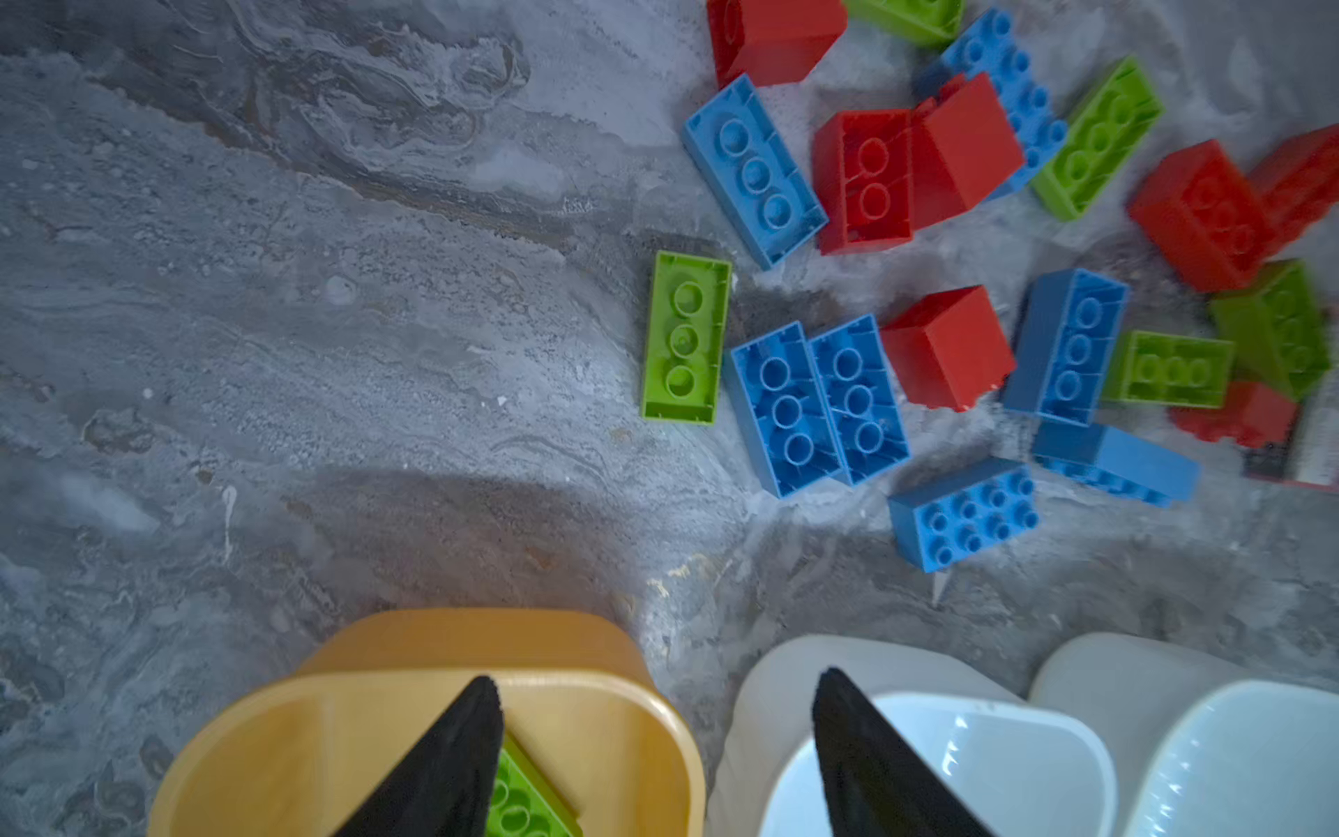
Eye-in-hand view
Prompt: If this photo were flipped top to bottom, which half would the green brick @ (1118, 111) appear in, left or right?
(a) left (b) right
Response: b

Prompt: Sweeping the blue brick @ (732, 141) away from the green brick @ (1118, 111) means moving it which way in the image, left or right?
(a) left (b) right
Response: a

